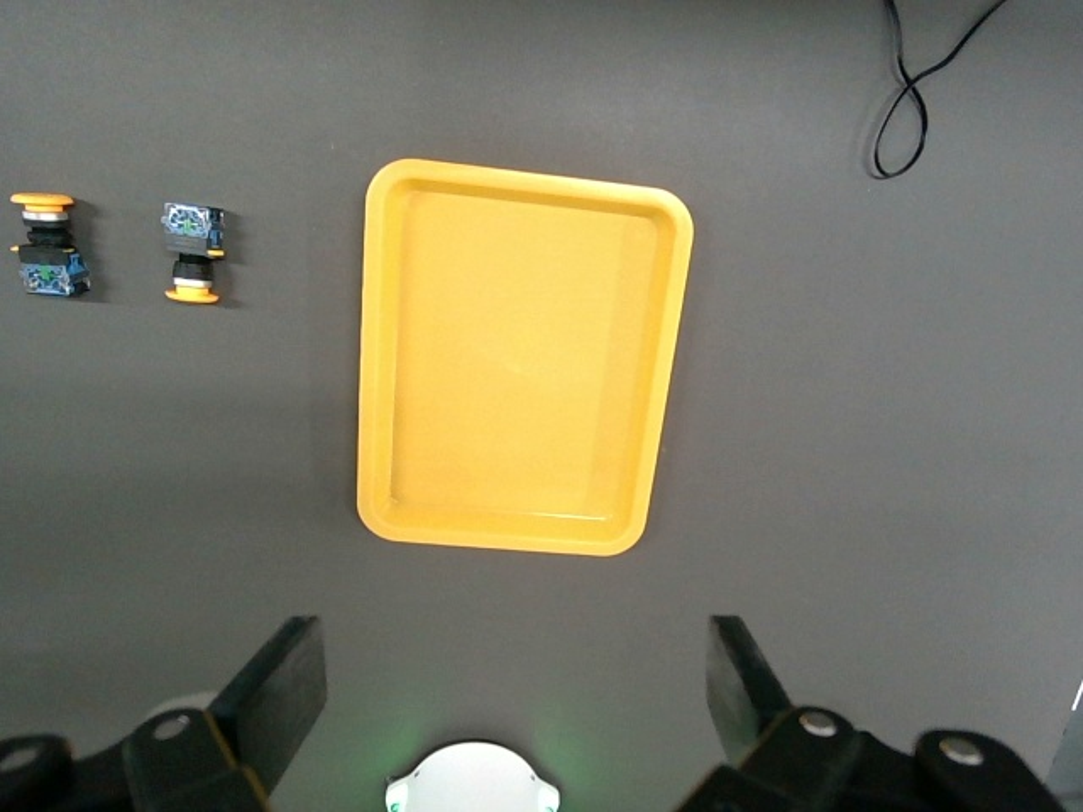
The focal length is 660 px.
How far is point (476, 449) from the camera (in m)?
0.611
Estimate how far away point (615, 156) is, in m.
0.545
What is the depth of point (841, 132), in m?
0.548
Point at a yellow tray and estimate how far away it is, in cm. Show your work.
Pixel: (520, 300)
Opposite edges: (491, 546), (534, 175)
Size in pixels = √((534 − 491)² + (546 − 175)²) = 373 px
Real size ≈ 33.1 cm
Depth = focal length × real size ÷ size in pixels = 660 × 33.1 ÷ 373 = 58.6 cm
